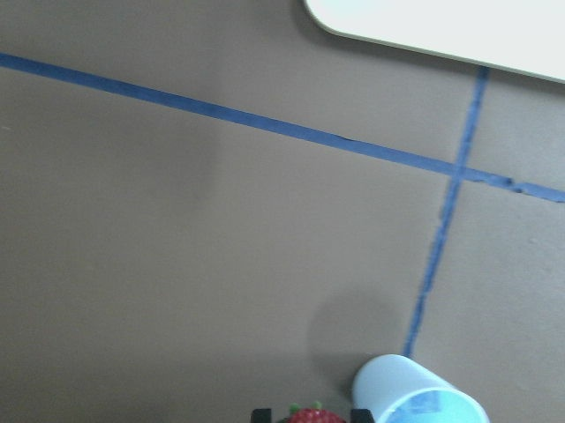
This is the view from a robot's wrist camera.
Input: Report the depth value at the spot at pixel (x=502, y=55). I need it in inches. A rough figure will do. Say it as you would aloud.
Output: thirteen inches
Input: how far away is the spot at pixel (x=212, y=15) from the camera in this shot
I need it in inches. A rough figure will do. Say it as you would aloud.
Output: twelve inches
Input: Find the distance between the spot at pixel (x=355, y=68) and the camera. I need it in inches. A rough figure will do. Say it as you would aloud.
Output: thirteen inches
